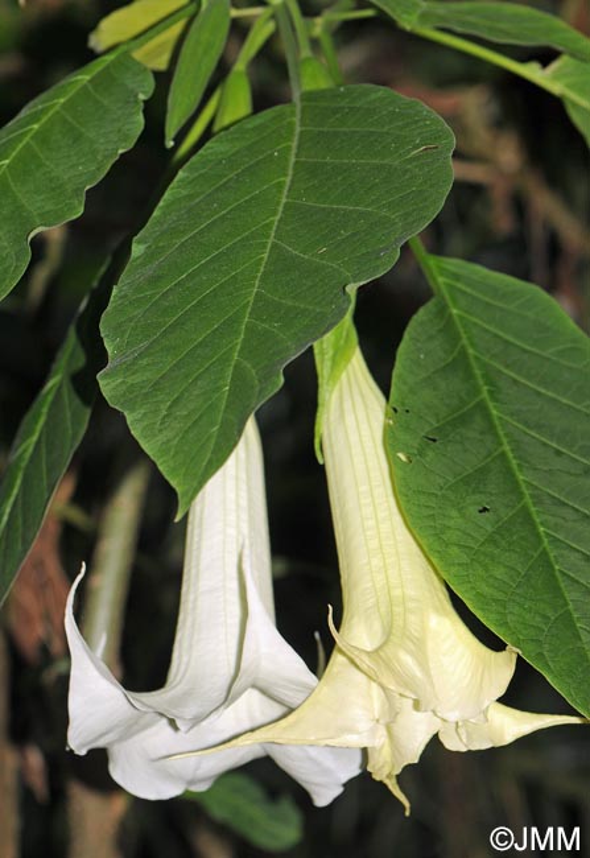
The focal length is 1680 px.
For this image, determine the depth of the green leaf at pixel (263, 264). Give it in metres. Roughly 0.786 metres.
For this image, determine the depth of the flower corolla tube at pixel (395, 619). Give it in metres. Roughly 0.840 metres.
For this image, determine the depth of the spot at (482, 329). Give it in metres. Roughly 0.951 metres.
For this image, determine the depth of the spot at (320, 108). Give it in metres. Roughly 0.890 metres.
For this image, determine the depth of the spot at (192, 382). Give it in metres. Roughly 0.762 metres.
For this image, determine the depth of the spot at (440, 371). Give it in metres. Roughly 0.910 metres.
